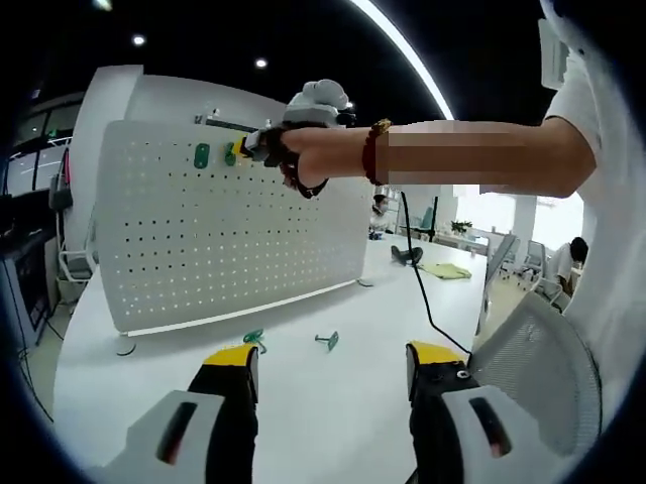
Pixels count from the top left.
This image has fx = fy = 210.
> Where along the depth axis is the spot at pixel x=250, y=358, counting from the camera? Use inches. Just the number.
3.5
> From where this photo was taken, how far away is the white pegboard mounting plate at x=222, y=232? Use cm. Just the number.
35.7
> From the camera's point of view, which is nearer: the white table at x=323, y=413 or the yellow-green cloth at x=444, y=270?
white table
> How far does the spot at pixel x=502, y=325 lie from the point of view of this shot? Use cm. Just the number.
29.3
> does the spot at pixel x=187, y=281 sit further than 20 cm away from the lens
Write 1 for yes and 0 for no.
1
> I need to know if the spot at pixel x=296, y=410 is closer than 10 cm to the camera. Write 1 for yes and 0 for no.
0
